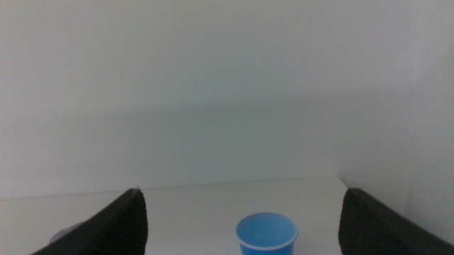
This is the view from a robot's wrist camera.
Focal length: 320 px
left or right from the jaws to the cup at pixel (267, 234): Right
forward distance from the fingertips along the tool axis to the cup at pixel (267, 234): 22 centimeters
